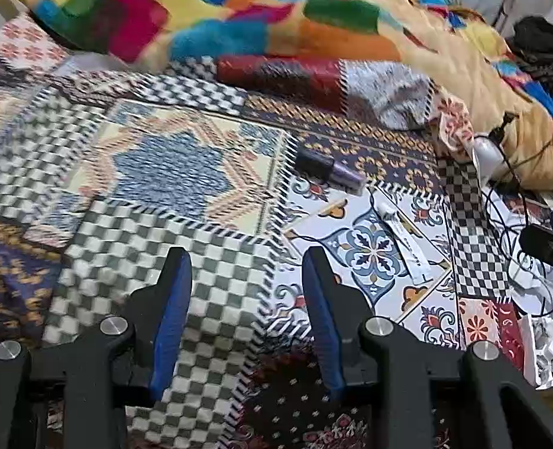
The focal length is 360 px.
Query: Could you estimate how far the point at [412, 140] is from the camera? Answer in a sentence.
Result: The point at [412, 140] has a depth from the camera of 504mm.
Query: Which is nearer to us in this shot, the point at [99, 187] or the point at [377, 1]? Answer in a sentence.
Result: Comparing how far the point at [99, 187] and the point at [377, 1] are from the camera, the nearer is the point at [99, 187].
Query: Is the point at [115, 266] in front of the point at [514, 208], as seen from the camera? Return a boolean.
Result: true
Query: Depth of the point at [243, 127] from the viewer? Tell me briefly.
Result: The point at [243, 127] sits 448mm from the camera.
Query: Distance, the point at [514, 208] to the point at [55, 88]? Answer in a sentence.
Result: The estimated distance from the point at [55, 88] to the point at [514, 208] is 806mm.
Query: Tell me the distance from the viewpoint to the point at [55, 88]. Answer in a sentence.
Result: Seen from the camera, the point at [55, 88] lies at a depth of 407mm.
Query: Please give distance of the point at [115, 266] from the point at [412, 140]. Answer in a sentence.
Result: The 3D distance between the point at [115, 266] and the point at [412, 140] comes to 431mm.
